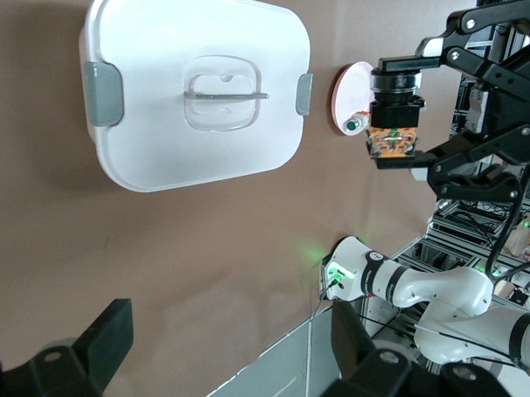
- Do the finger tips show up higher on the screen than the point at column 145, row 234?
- no
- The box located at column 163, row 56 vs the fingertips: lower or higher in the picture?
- higher
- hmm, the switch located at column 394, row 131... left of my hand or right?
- right
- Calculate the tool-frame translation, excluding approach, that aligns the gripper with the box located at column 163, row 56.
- left: 9.2 cm, then up: 19.6 cm
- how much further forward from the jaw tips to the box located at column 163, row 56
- 23.9 cm
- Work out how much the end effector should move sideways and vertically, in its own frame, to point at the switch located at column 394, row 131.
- right: 15.1 cm, then up: 10.6 cm
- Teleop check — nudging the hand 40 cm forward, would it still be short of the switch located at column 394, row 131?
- no
